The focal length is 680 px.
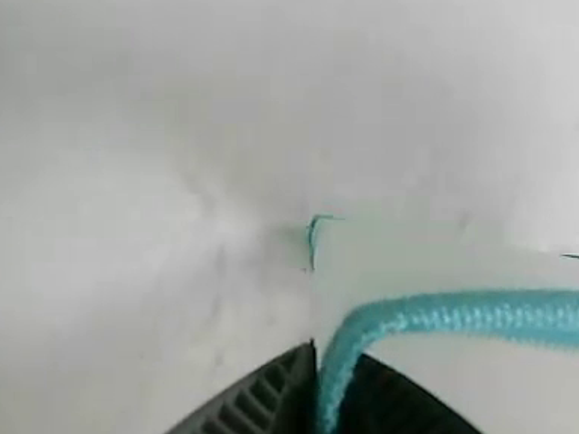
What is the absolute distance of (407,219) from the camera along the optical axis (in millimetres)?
330

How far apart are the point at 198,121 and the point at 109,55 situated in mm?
52

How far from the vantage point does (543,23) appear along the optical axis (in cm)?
35.6

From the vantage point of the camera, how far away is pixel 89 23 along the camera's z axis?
1.103 ft

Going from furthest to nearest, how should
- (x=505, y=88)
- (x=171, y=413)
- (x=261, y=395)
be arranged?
1. (x=505, y=88)
2. (x=171, y=413)
3. (x=261, y=395)

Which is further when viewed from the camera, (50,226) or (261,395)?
(50,226)

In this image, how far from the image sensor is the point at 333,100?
0.339m

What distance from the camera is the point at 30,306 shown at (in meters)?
0.310

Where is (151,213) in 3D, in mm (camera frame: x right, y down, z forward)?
(-63, -2, 322)

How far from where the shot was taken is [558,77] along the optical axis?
35.1 centimetres

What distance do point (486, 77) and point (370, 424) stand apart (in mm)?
274

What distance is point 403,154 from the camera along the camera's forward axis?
1.104 ft

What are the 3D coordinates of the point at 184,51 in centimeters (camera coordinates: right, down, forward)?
(-5.0, -8.0, 33.7)

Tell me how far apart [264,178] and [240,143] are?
0.020m

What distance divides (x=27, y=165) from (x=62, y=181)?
17 mm

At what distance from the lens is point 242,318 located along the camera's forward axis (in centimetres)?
31.6

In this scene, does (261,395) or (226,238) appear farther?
(226,238)

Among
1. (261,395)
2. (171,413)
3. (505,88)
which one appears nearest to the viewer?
(261,395)

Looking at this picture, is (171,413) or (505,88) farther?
(505,88)

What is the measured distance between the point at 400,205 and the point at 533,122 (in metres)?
0.085

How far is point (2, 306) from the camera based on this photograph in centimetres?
30.9

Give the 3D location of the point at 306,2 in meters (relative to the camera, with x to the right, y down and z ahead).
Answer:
(0.009, -0.109, 0.347)

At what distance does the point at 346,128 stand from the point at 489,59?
87 mm
